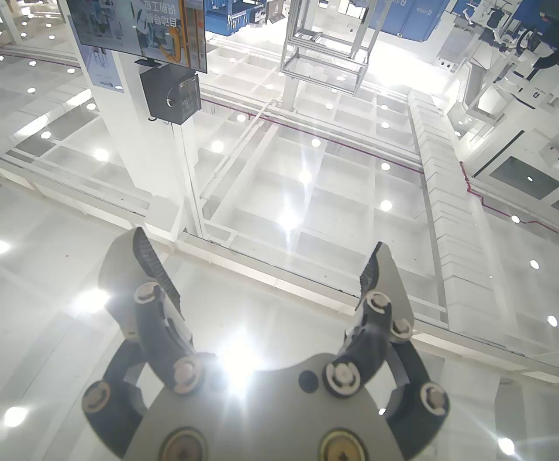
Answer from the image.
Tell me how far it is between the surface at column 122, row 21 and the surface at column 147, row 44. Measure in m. 0.17 m
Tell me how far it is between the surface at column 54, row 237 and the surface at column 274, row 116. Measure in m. 4.45 m
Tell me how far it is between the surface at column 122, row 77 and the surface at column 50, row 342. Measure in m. 3.04 m
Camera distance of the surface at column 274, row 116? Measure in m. 4.41 m, roughly.
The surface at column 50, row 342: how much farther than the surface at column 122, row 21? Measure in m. It's 1.30 m farther away.
